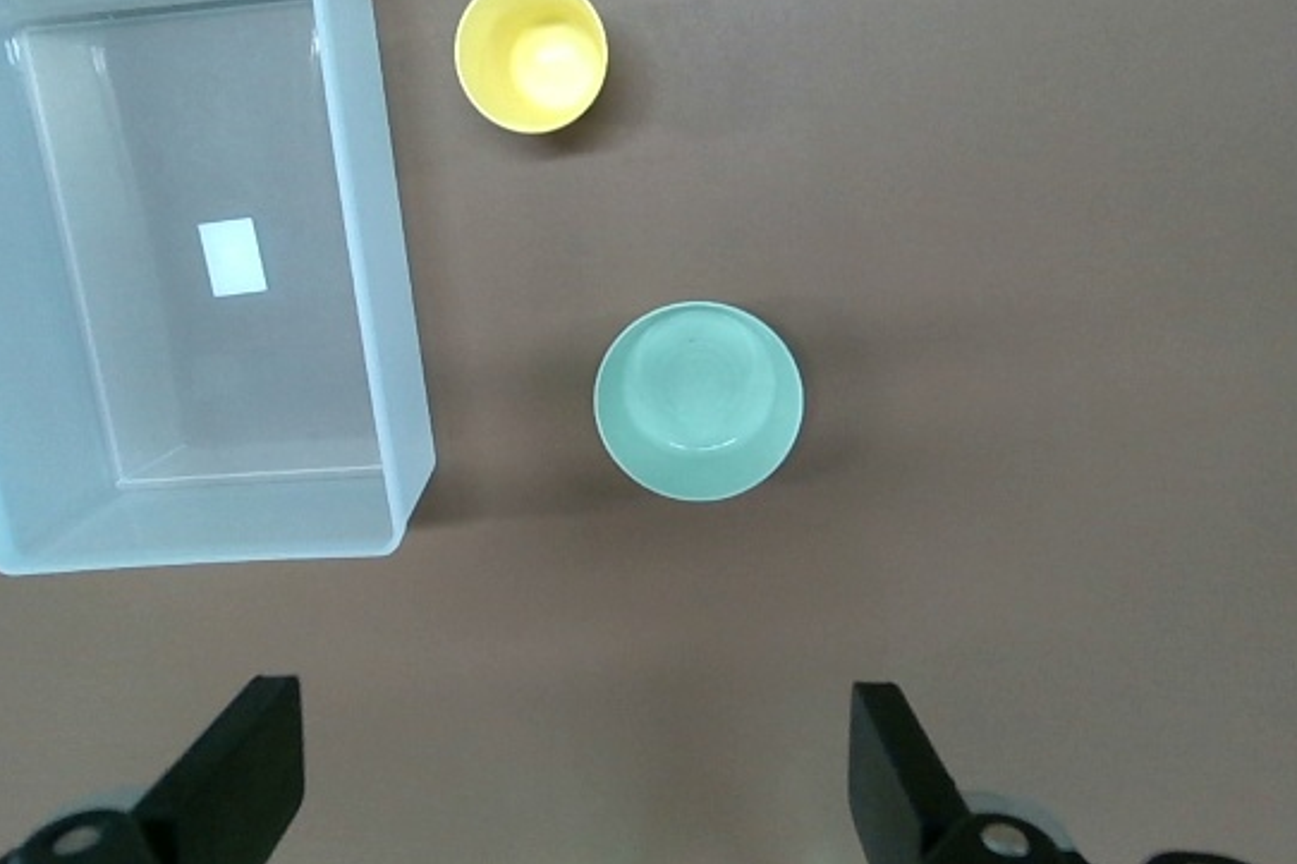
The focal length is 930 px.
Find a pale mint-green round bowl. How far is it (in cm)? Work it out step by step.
Pixel: (697, 384)
Endpoints: (594, 400), (802, 400)
Apparent size = 802 − 594 = 208 px
Physical size ≈ 12.5 cm
Depth = focal length × physical size / apparent size = 930 × 12.5 / 208 = 55.9 cm
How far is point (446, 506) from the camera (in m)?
0.610
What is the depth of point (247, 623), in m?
0.640
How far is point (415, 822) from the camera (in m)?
0.670
